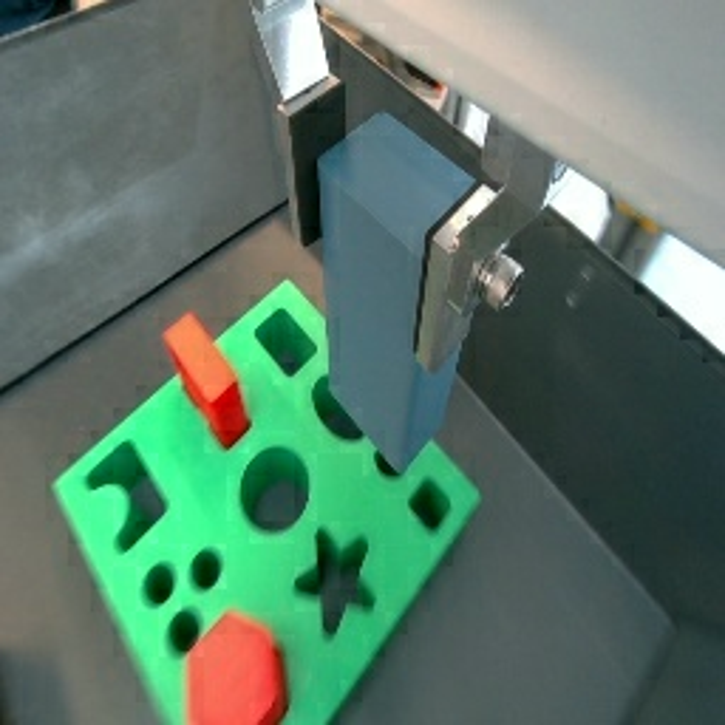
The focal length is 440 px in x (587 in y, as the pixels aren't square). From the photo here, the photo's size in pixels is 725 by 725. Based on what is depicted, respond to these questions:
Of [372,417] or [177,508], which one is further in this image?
[177,508]

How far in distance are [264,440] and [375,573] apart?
0.115 m

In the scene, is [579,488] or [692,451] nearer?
[692,451]

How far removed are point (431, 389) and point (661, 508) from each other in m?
0.266

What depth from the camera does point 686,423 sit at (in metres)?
0.301

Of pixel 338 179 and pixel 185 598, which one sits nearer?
pixel 338 179

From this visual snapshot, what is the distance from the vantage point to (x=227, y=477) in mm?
336

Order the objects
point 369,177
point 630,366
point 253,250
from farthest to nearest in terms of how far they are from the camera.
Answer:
1. point 253,250
2. point 630,366
3. point 369,177

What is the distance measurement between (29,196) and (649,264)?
0.564m

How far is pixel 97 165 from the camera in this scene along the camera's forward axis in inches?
17.53

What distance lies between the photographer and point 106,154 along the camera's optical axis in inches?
17.68

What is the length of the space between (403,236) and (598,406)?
291 mm

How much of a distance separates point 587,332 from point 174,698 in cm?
34.5

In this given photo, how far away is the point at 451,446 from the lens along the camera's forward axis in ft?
1.337

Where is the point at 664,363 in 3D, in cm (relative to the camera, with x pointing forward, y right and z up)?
(30.1, 21.3, -0.1)

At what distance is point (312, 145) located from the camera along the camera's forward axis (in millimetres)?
135

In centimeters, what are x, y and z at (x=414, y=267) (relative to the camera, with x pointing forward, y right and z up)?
(12.2, 1.7, 2.0)

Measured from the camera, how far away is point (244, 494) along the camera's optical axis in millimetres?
344

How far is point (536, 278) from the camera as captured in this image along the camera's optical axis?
35.5cm

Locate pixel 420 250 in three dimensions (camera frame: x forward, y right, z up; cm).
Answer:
(11.9, 1.8, 2.3)

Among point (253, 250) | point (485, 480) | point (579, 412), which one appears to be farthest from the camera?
point (253, 250)

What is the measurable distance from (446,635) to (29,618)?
0.318m

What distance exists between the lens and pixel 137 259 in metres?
0.463
